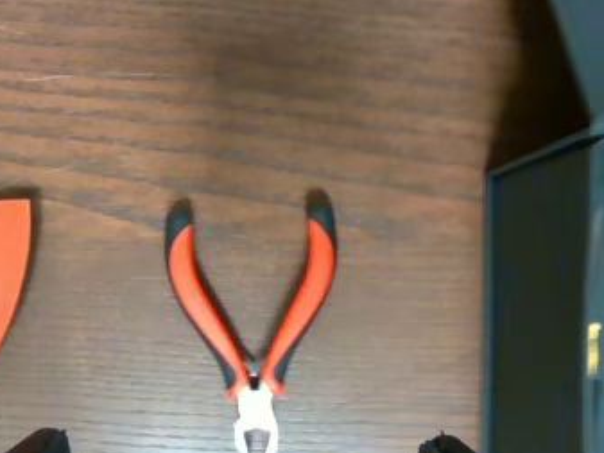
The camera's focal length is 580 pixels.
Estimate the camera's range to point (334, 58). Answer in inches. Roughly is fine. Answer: I'd estimate 10 in.
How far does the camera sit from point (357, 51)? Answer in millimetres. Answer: About 266 mm from the camera.
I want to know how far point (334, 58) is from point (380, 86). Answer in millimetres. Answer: About 24 mm, straight-line.
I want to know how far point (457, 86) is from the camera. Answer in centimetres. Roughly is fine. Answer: 27 cm from the camera.
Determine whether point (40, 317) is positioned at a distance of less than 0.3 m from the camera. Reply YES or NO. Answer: YES
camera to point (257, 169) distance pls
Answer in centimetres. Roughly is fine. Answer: Around 26 cm.
